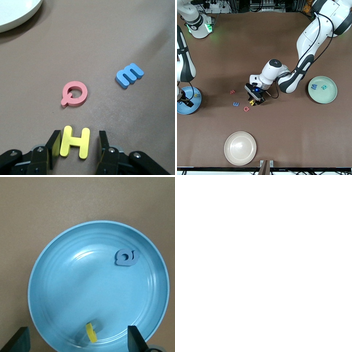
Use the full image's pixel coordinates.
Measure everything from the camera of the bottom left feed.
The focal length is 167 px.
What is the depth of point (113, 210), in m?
0.24
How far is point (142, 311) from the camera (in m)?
0.26
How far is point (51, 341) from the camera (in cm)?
22.4
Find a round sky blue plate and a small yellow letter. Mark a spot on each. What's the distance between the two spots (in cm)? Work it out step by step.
Round sky blue plate: at (56, 297), depth ≈ 23.9 cm
Small yellow letter: at (90, 332), depth ≈ 23.2 cm
Offset across the image ≈ 6.7 cm
Depth offset = 23.9 - 23.2 = 0.7 cm
Straight-line distance = sqrt(offset across the image^2 + depth offset^2) = sqrt(6.7^2 + 0.7^2) = 6.7 cm
